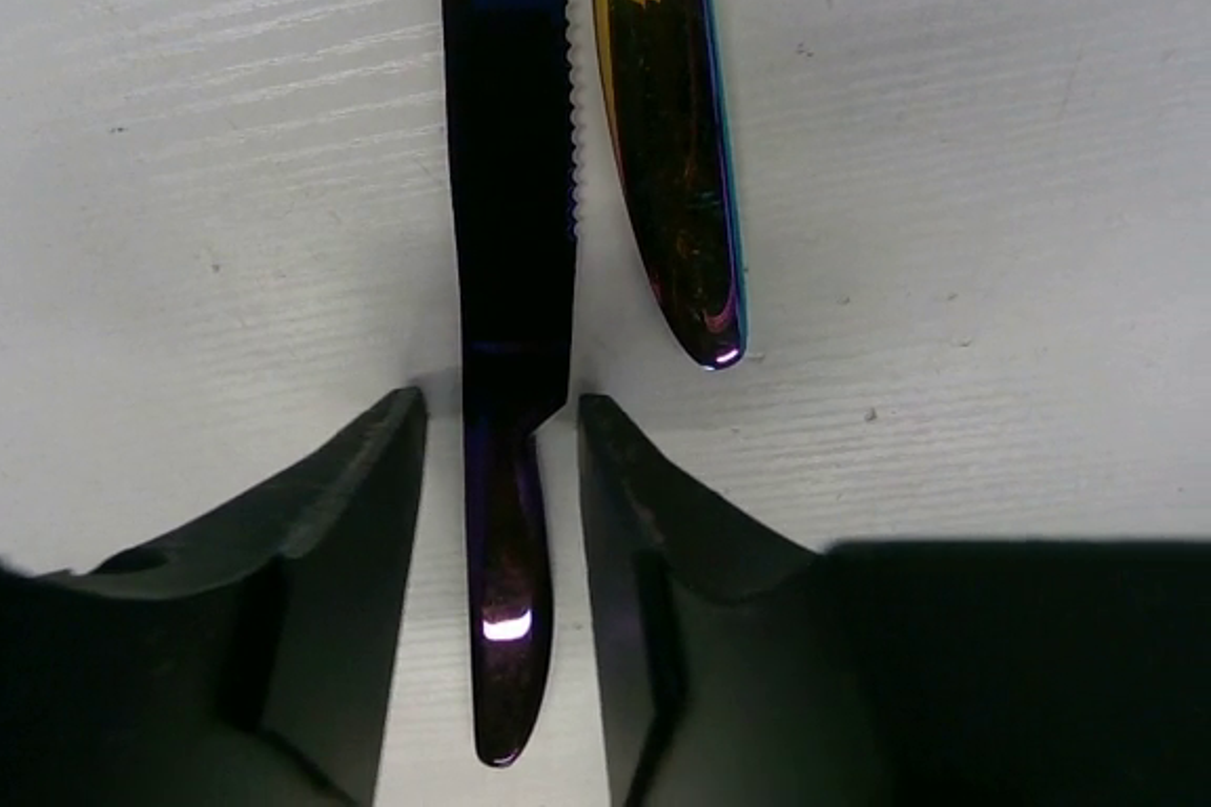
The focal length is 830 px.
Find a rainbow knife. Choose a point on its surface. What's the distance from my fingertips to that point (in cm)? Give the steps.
Where the fingertips would meet: at (499, 409), depth ≈ 14.9 cm
Rainbow knife: at (673, 72), depth ≈ 11.8 cm
Ahead = object depth − fingertip depth = 11.8 − 14.9 = -3.1 cm
Right of the fingertips ≈ 2.6 cm
Down from the fingertips ≈ -5.2 cm
Total distance = √(ahead² + right² + down²) = √((-3.1)² + 2.6² + (-5.2)²) = 6.6 cm
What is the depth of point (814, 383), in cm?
14.5
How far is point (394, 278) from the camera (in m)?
0.138
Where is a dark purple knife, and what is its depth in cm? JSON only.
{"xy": [507, 114], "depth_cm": 12.4}
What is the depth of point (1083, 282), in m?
0.134
